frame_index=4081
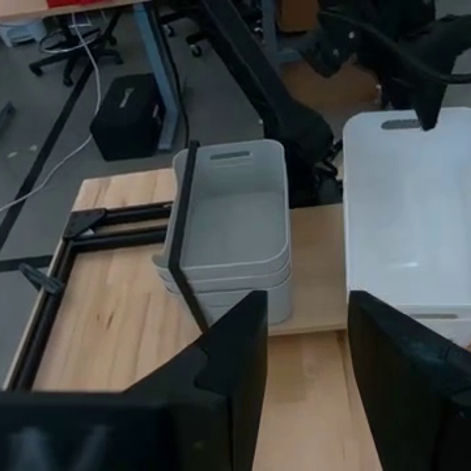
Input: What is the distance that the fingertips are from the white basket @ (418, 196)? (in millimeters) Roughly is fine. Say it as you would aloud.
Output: three hundred seventy-three millimetres
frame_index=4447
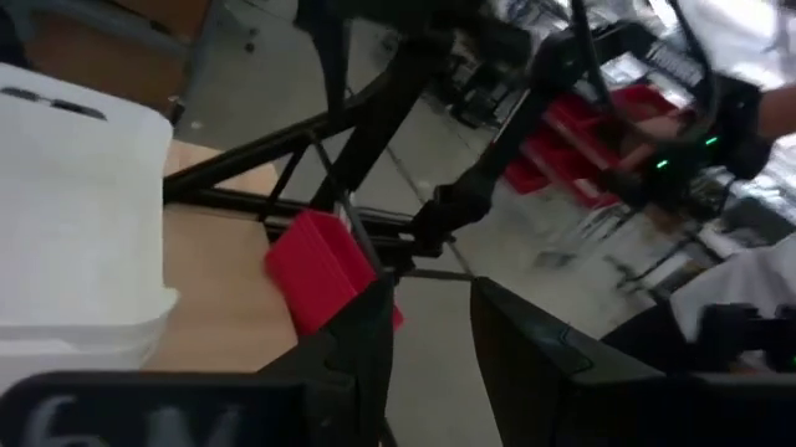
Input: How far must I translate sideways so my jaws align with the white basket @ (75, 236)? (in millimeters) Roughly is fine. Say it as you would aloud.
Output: left: one hundred ninety-four millimetres
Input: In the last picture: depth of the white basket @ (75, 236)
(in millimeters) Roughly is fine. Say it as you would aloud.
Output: two hundred twenty-four millimetres
